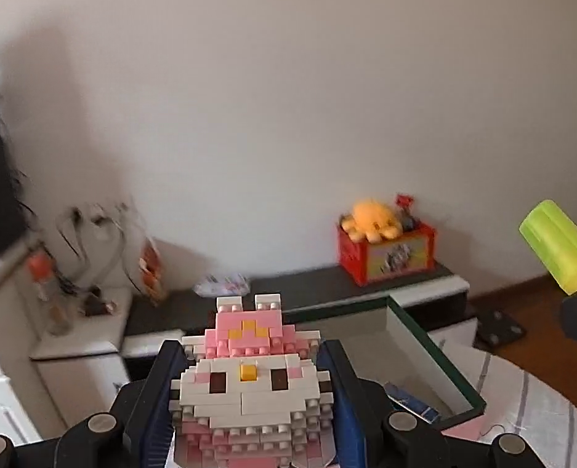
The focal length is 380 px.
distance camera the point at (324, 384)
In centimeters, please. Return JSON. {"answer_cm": 9.3}
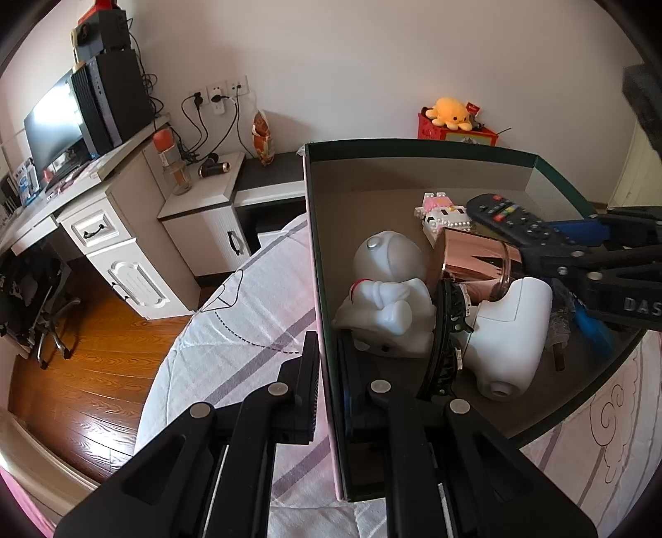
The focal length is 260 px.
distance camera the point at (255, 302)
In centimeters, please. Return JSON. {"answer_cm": 16.7}
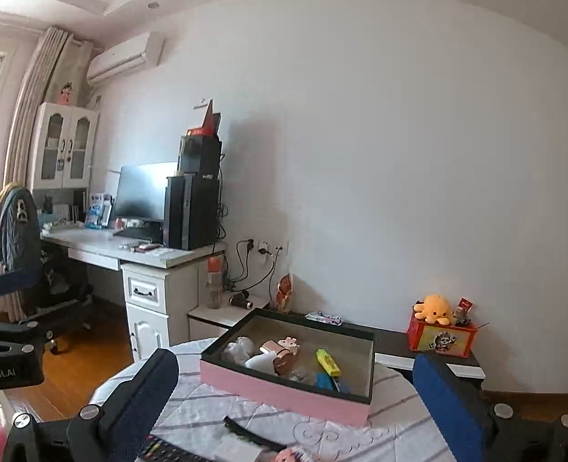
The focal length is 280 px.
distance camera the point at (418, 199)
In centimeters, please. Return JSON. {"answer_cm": 132.9}
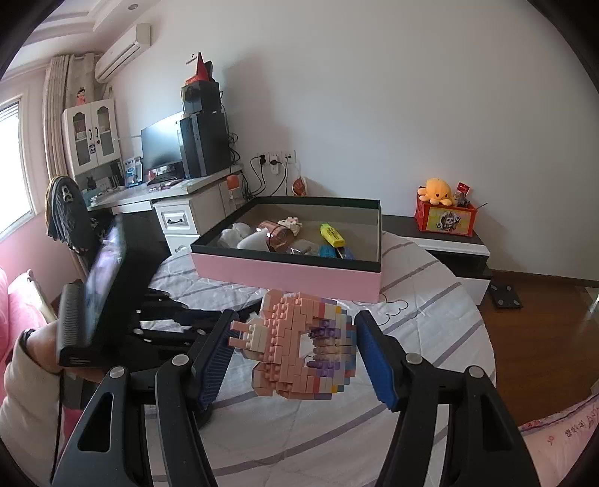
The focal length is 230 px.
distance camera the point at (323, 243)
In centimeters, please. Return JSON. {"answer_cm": 40.8}
